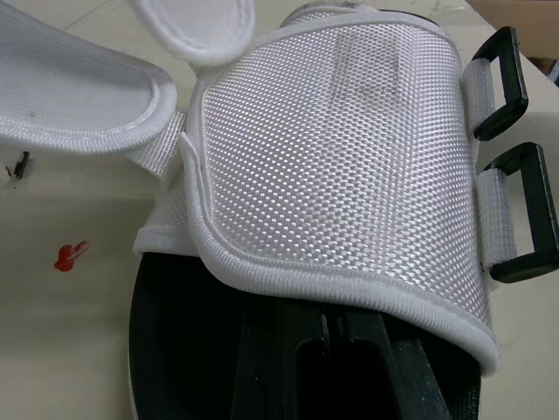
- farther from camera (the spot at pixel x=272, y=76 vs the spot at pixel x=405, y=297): spot at pixel x=272, y=76
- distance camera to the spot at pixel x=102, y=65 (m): 0.097
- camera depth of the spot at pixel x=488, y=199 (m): 0.091
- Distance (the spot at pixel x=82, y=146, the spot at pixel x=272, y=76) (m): 0.057
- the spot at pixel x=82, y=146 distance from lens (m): 0.086
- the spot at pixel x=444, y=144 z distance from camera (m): 0.092
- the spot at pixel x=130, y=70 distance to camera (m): 0.101
